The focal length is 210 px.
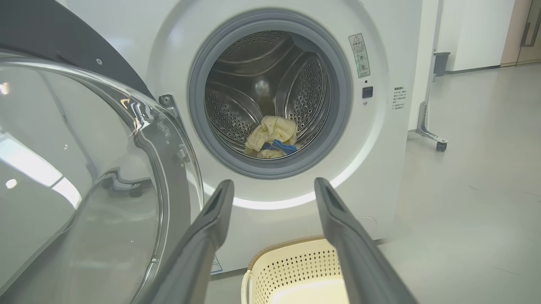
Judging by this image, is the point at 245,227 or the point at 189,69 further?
the point at 245,227

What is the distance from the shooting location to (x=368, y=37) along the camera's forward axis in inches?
14.22

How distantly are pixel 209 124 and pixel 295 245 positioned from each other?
14.04 inches

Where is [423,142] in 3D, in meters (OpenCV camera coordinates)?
(0.986, -0.125, 1.304)

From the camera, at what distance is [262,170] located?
484 mm

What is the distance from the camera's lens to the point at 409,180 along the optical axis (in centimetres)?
96.6

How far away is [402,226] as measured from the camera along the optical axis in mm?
720

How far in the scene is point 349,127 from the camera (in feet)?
1.458

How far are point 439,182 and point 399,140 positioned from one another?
0.740 meters

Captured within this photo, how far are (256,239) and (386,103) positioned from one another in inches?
17.80

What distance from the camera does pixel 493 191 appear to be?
88.1 centimetres

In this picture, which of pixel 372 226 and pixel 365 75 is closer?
pixel 365 75

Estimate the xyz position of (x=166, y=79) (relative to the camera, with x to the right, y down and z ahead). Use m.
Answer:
(-0.195, -0.154, 0.378)

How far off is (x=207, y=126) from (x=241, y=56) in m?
0.151

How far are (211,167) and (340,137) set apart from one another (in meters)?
0.296

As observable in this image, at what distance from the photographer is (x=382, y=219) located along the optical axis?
55.2 cm

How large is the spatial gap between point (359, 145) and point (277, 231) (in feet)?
0.980

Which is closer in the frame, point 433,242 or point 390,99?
point 390,99

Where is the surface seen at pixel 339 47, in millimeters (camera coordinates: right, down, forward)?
(125, -210, 371)

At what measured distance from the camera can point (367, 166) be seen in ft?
1.564

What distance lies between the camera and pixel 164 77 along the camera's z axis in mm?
376
